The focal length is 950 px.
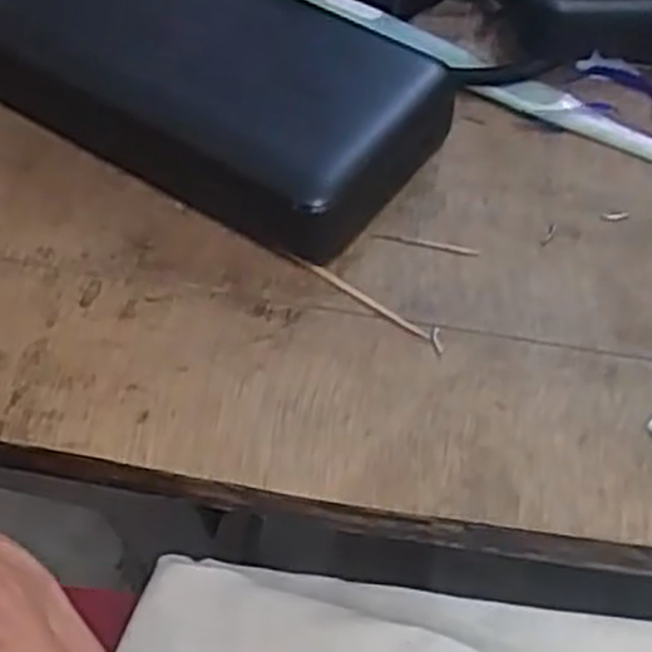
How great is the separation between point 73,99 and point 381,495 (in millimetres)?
145

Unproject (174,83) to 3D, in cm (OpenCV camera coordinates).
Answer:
(-4.2, -6.8, 26.9)

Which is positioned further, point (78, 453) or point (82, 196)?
point (82, 196)

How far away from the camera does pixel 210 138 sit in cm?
25.4

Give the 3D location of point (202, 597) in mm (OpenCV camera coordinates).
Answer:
(-30, 67, 234)

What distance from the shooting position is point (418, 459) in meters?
0.224

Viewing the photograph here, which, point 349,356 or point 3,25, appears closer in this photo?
point 349,356

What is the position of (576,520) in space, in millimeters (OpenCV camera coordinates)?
(57, 45, 212)

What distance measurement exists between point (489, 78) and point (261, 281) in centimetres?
9.9

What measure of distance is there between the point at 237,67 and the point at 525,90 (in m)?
0.087

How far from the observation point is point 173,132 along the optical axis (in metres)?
0.259

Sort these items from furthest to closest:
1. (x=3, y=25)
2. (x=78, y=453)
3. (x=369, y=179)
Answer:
(x=3, y=25)
(x=369, y=179)
(x=78, y=453)

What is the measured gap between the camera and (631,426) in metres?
0.227

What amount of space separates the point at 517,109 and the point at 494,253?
5.6cm

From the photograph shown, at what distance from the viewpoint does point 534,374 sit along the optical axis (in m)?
0.238

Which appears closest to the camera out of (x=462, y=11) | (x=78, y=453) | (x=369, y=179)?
(x=78, y=453)

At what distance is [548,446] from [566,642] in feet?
0.166

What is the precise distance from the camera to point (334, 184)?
251mm

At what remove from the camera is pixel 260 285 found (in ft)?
0.839

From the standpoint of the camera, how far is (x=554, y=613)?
23.6 centimetres

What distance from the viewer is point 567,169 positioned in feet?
0.918

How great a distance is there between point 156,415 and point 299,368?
0.122ft

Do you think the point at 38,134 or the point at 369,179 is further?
the point at 38,134
